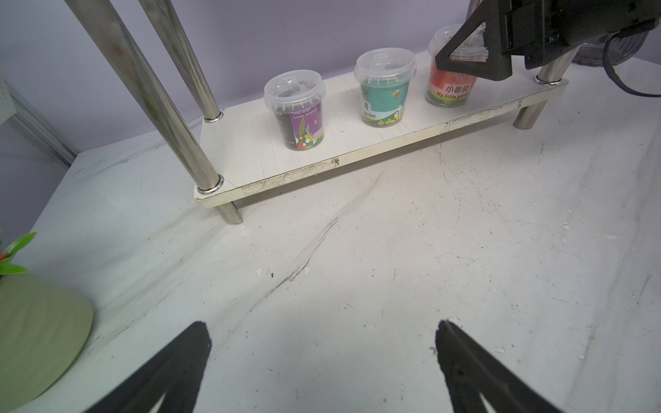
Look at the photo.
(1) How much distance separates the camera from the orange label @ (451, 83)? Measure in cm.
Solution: 28.2
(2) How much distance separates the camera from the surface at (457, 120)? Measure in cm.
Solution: 28.9
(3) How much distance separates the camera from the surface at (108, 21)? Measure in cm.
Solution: 15.4
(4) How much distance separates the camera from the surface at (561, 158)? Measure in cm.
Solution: 31.0
